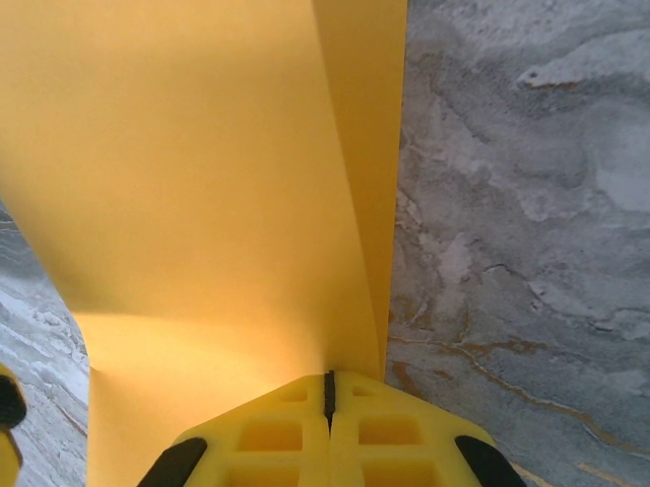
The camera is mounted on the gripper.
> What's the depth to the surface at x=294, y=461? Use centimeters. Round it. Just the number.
6
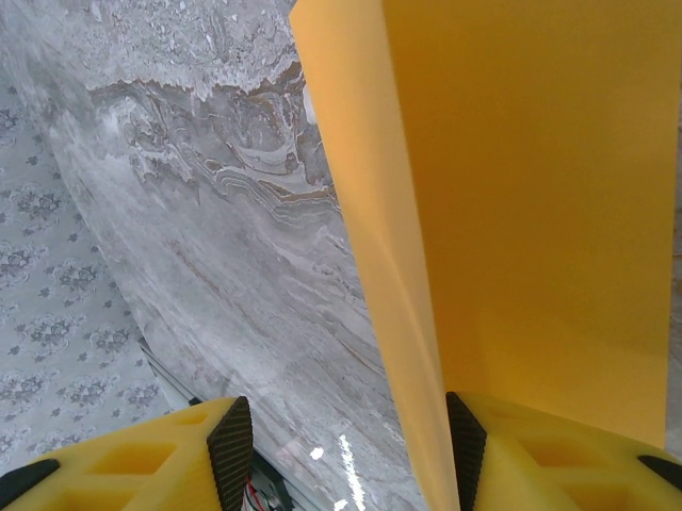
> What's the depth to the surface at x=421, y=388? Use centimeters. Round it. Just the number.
16
